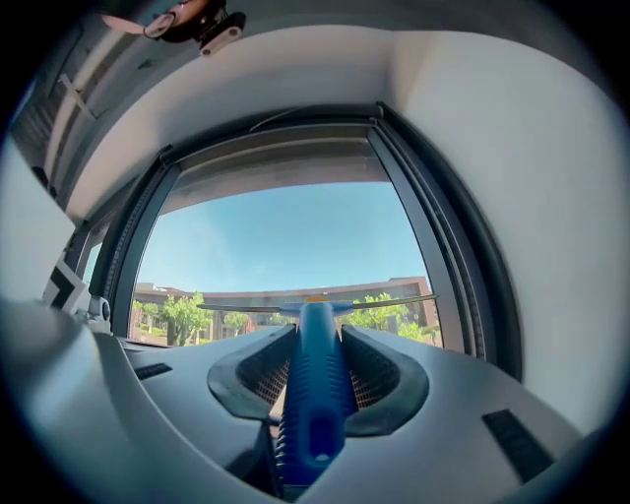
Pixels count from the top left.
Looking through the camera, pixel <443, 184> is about 21.5 cm away.
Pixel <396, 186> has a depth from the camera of 32.5 cm.
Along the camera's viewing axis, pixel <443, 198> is 20.7 cm out.
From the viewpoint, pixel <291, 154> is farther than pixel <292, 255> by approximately 8.5 cm.
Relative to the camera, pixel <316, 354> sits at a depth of 7.7 cm.
